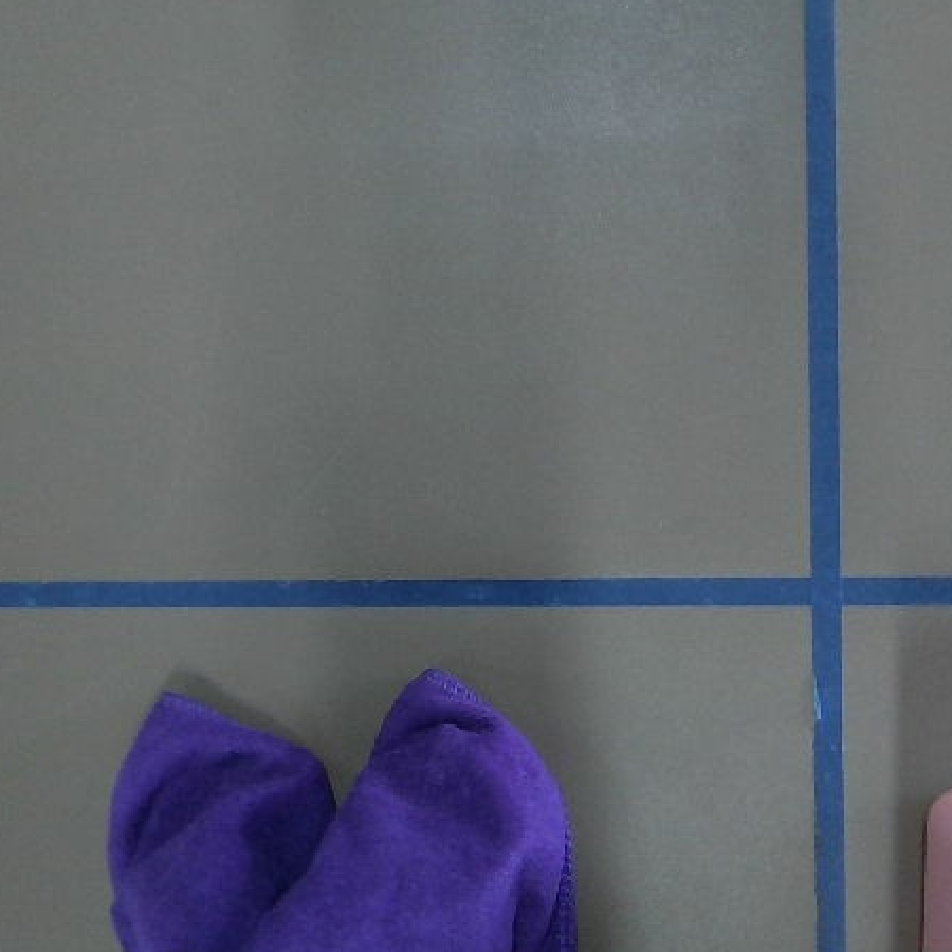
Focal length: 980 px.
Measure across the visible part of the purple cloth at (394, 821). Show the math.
Actual size ≈ 16.4 cm
Opposite edges: (111, 821), (565, 821)
Apparent size = 565 - 111 = 454 px
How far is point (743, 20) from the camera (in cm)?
34.2
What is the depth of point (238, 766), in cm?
34.8
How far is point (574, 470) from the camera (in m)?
0.348
